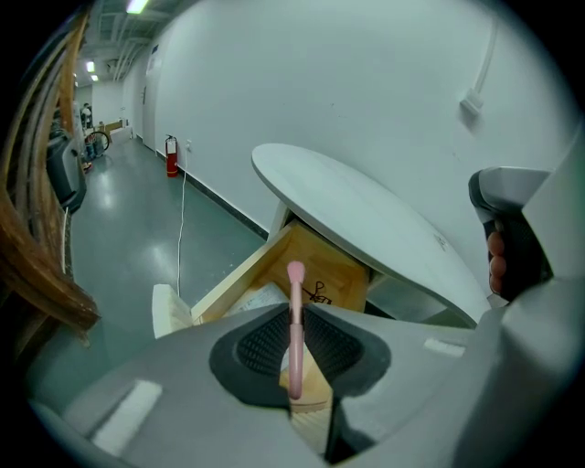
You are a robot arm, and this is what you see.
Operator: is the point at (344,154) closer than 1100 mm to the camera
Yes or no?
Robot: yes
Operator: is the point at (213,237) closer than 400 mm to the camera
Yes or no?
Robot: no
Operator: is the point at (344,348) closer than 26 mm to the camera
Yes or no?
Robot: no
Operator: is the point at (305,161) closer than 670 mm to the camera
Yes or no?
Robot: yes
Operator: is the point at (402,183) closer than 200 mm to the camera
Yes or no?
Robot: no
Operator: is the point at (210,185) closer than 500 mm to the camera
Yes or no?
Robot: no
